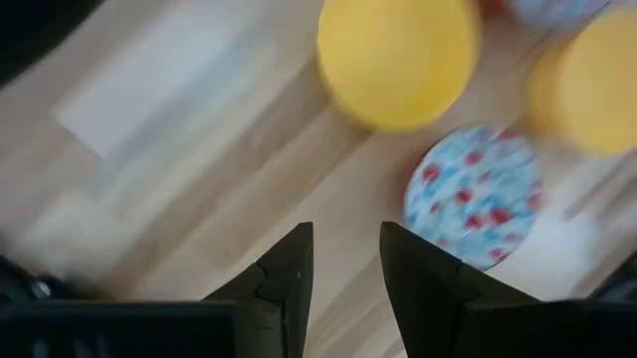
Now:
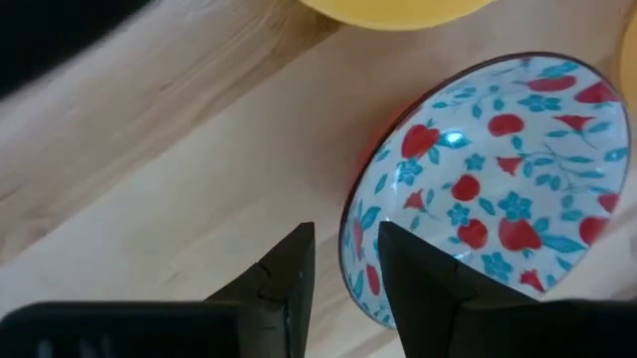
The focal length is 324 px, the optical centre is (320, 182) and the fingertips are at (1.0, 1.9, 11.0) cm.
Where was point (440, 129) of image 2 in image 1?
[441, 169]
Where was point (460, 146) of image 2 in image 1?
[454, 172]
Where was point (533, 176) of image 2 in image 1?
[498, 181]
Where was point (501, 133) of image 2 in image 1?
[473, 162]
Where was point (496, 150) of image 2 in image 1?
[475, 174]
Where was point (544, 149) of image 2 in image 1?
[498, 166]
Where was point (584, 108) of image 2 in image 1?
[505, 142]
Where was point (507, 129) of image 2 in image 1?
[476, 160]
